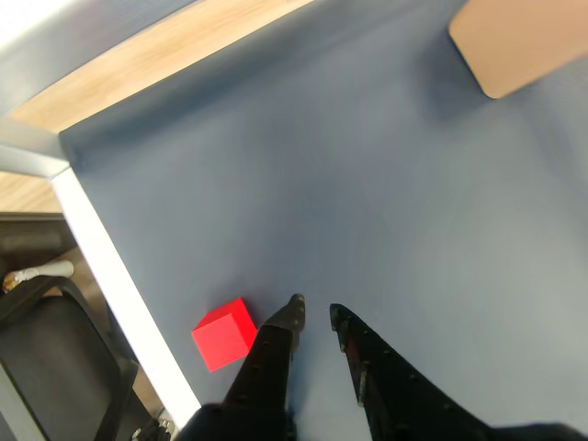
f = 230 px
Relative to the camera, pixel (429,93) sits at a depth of 167mm.
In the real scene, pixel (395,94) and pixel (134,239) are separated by 233mm, point to point.
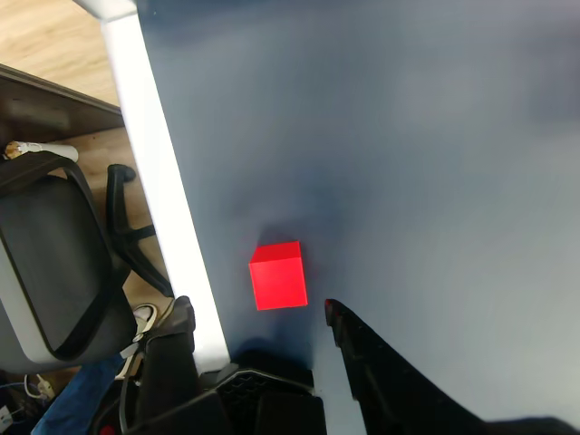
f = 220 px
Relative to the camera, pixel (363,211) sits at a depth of 162mm.
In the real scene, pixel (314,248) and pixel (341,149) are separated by 74mm, point to point.
